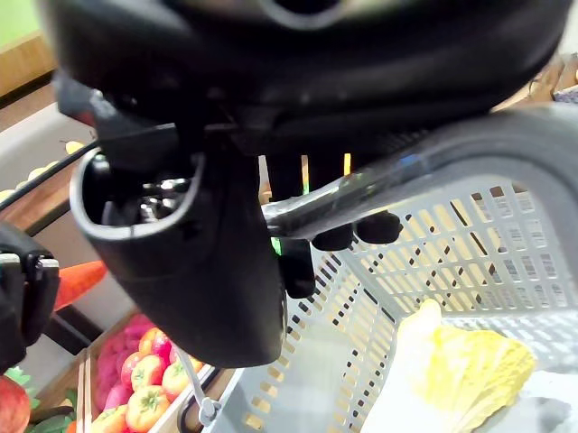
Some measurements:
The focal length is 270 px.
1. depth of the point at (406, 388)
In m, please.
0.255 m
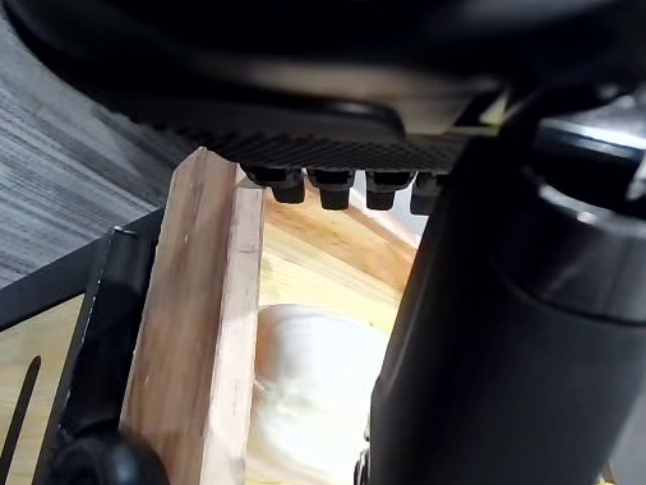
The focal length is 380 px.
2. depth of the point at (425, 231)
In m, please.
0.060 m
